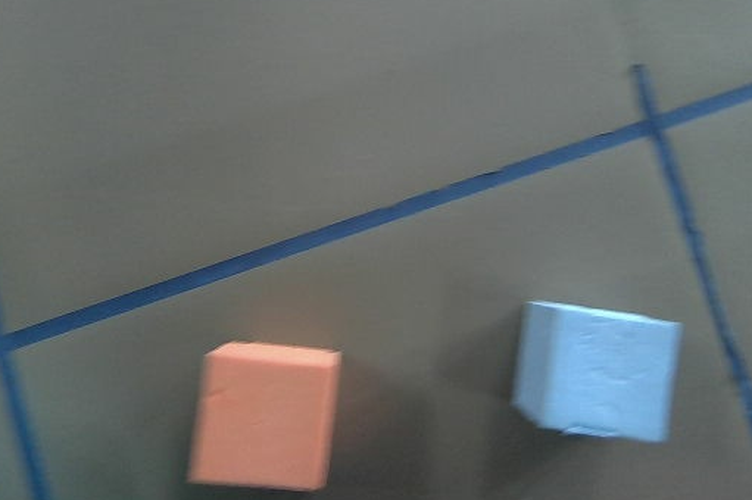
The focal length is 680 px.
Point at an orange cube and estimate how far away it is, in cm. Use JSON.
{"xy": [262, 436], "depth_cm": 33.3}
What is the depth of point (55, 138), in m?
0.402
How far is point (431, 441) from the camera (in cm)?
39.3
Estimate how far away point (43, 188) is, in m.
0.399
